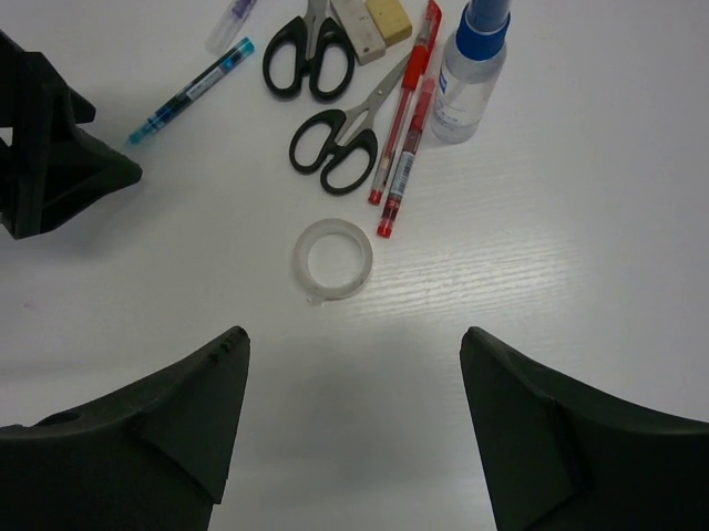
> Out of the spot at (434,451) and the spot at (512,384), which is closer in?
spot at (512,384)
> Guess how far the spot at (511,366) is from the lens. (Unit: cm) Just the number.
10.3
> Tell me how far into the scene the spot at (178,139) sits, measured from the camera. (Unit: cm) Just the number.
30.8
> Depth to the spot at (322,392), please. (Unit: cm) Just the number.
28.1
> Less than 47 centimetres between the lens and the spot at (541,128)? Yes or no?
yes
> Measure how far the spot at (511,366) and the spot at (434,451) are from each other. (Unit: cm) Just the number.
19.2
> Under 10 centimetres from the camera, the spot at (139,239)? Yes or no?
no
